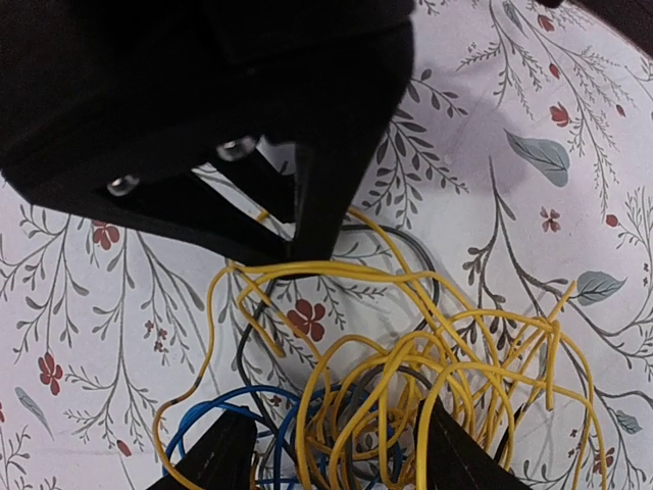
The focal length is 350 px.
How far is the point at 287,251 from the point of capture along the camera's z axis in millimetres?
96

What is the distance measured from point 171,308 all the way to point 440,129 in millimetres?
121

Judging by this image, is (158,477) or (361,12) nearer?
(361,12)

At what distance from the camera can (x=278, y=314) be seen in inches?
4.62

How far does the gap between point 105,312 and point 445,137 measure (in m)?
0.150

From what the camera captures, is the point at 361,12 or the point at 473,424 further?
the point at 473,424

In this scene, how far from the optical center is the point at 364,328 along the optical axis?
0.383 ft

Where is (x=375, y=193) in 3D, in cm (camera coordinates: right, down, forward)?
(1.7, -1.7, 12.1)

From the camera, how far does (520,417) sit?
11.3 cm

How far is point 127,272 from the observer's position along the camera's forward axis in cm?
11.9

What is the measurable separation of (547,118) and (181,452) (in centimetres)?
20.1

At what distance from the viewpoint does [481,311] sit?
11.5 centimetres

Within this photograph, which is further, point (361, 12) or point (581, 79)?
point (581, 79)

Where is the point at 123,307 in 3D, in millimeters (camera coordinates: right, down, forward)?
(-79, 25, 118)

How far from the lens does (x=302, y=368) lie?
116 millimetres

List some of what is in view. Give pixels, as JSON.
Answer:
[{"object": "yellow strand", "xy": [337, 268]}]

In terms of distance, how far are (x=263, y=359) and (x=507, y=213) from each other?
10.5cm

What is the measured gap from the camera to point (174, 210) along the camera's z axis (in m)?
0.068
